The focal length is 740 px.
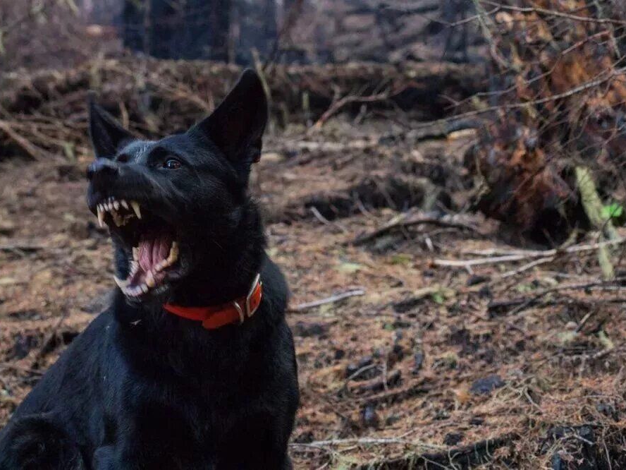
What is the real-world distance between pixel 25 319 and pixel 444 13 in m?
7.16

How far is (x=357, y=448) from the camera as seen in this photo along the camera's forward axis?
4.00 m

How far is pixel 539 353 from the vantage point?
4670 mm

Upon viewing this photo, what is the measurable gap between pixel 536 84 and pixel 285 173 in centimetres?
374

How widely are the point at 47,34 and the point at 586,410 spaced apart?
12876 mm

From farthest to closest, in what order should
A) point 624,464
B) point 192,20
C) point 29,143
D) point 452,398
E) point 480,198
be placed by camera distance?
point 192,20, point 29,143, point 480,198, point 452,398, point 624,464

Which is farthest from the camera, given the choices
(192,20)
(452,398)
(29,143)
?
(192,20)

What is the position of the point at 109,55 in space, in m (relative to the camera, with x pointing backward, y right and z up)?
(-12.73, -3.48, 3.07)

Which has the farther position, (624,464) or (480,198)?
(480,198)

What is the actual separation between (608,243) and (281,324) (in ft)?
9.95

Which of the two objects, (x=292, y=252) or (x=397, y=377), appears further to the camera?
(x=292, y=252)

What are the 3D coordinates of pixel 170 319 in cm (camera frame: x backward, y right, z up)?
(-327, -63, -37)

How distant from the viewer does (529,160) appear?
20.8 feet

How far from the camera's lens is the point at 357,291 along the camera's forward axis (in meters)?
6.07

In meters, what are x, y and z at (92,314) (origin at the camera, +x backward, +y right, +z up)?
(-5.90, -1.74, -0.63)

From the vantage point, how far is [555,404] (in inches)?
156

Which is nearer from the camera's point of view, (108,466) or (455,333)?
(108,466)

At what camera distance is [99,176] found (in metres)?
2.76

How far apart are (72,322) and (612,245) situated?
163 inches

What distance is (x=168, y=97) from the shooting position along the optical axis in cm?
954

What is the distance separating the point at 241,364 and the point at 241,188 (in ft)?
2.68

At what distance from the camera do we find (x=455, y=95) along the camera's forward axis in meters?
10.6

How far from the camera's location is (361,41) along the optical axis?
53.5 feet
